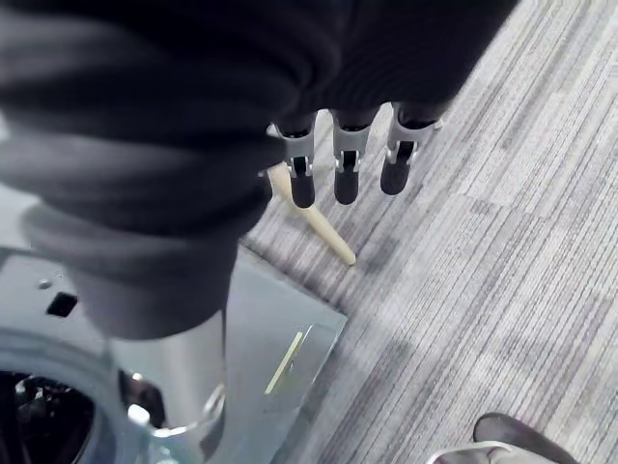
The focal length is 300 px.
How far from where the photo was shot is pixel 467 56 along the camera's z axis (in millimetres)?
73

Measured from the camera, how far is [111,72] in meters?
0.041

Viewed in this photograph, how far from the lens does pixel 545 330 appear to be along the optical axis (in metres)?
0.443

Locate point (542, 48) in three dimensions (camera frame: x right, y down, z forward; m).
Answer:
(0.473, -0.378, 0.576)

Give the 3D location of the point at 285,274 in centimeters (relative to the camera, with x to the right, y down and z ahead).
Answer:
(-2.0, 5.9, 66.2)

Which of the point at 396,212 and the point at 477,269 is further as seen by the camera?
the point at 396,212

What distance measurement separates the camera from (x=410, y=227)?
570 millimetres

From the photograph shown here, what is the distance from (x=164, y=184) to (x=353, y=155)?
0.127 metres

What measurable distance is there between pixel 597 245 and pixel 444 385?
307 mm

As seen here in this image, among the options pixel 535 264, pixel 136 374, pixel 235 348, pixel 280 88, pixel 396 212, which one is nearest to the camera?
pixel 280 88

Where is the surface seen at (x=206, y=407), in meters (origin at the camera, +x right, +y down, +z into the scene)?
(-0.026, 0.048, 0.091)

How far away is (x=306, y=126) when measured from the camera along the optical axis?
0.452ft

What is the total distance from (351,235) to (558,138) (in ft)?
1.248

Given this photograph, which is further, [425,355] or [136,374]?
[425,355]

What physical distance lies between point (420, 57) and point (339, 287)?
53.8cm

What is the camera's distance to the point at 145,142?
48 mm

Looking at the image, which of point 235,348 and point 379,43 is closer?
point 379,43

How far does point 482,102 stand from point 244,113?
707 millimetres

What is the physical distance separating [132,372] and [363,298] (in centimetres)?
51.3

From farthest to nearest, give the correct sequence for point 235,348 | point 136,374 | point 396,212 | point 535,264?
point 396,212 → point 535,264 → point 235,348 → point 136,374

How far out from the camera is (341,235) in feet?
2.076

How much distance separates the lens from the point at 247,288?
0.322 meters

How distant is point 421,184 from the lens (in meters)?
0.593
